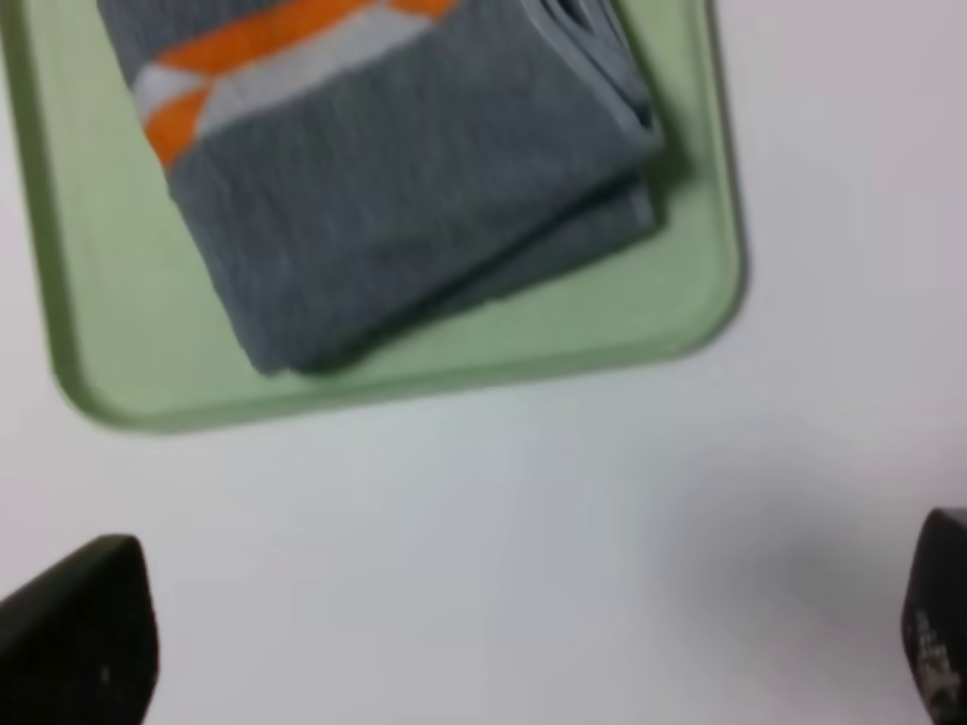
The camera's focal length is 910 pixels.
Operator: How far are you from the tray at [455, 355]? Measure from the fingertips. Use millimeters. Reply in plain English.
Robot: The Euclidean distance from the gripper fingertips to the tray at [455, 355] is 236 millimeters.
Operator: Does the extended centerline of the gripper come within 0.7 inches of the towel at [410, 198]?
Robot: no
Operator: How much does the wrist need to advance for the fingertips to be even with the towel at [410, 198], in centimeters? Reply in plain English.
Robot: The approach-axis offset between the TCP and the towel at [410, 198] is 20.8 centimeters.
